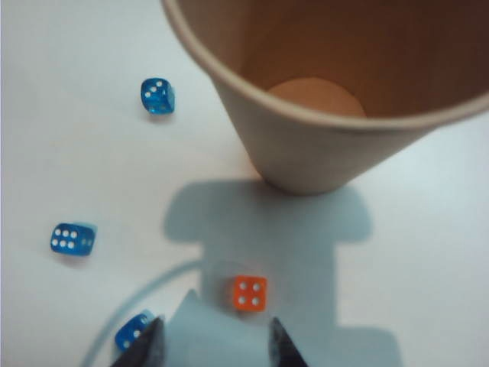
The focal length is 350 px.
**Which way should the gripper drift, right or left, to bump into the paper cup?**
right

**Suppose a half-photo thumbnail must include the paper cup. Which half, left or right, should it show?**
right

